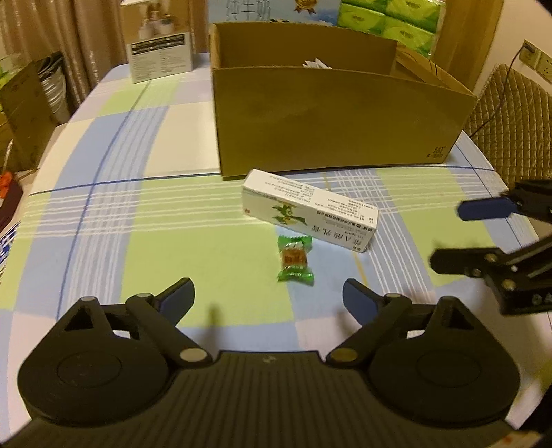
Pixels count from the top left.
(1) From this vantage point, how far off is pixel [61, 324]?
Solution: Approximately 0.061 meters
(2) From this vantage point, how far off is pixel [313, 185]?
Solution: Approximately 0.287 meters
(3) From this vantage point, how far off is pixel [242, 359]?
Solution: Approximately 0.059 meters
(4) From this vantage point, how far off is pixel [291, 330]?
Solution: Approximately 0.188 meters
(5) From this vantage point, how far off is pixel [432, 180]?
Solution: Approximately 0.310 meters
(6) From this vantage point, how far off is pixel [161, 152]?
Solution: Approximately 0.305 meters
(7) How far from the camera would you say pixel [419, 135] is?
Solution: Approximately 0.274 meters
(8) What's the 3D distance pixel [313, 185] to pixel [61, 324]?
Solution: Approximately 0.267 meters
